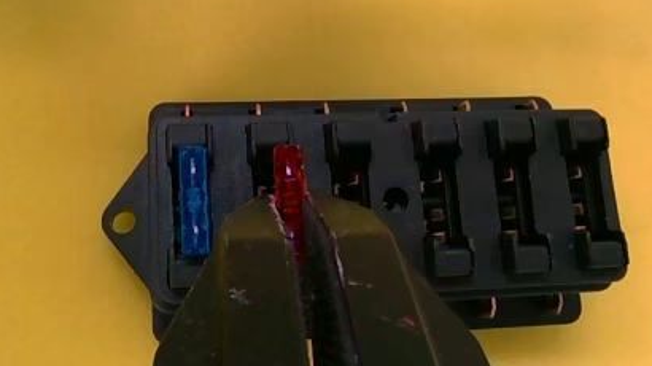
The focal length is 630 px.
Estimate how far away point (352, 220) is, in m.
0.086
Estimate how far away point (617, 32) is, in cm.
16.0
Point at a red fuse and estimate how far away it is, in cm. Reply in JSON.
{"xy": [285, 175], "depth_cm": 11.4}
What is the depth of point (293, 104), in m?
0.135
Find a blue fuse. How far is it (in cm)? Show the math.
Pixel: (191, 202)
Endpoints: (194, 145), (194, 258)
Span in pixels = 258 - 145 = 113 px
True span ≈ 2.1 cm
Depth = focal length * true span / span in pixels = 630 * 2.1 / 113 = 11.7 cm
